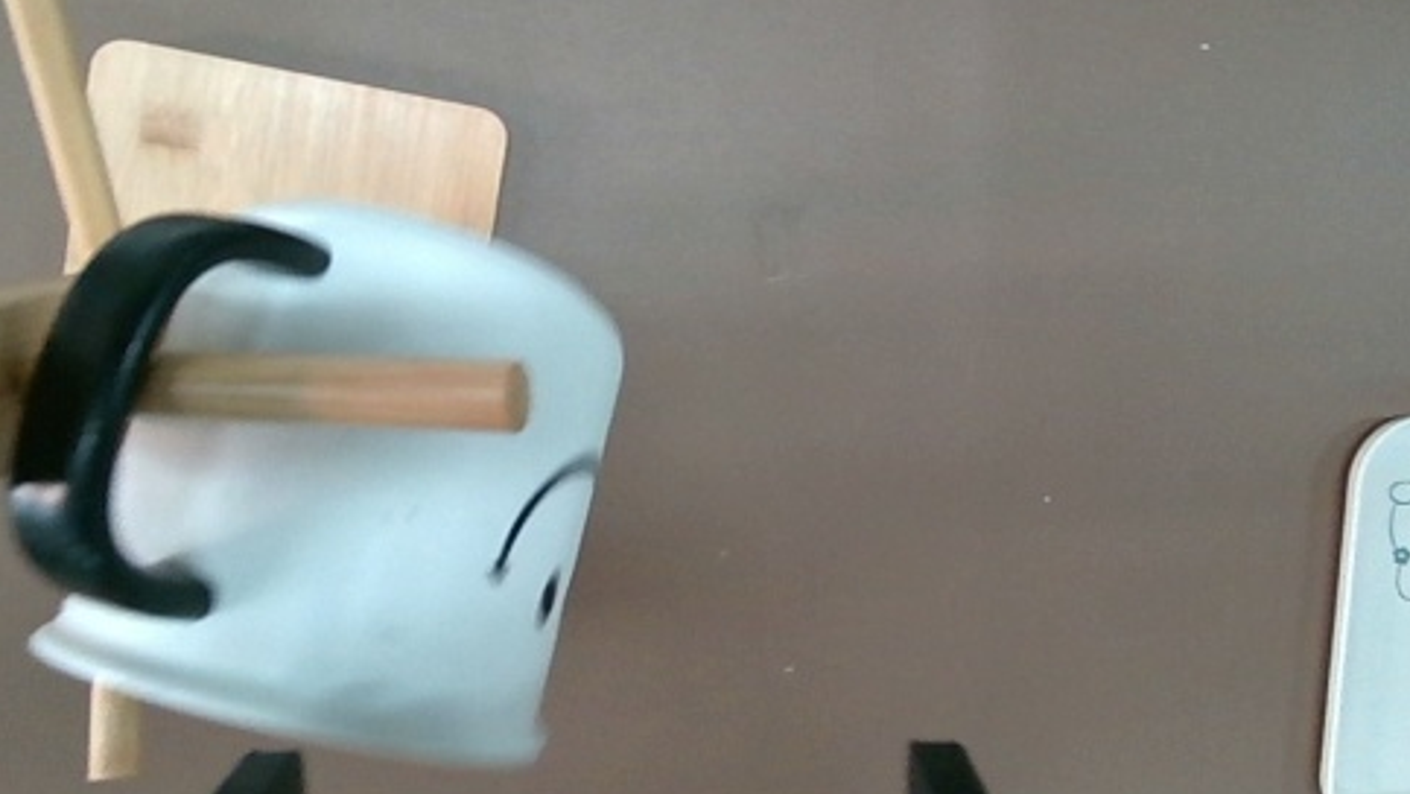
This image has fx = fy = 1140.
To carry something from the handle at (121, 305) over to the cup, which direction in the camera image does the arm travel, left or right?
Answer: right
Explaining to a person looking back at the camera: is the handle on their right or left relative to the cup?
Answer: right
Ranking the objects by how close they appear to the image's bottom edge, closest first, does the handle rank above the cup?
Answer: no
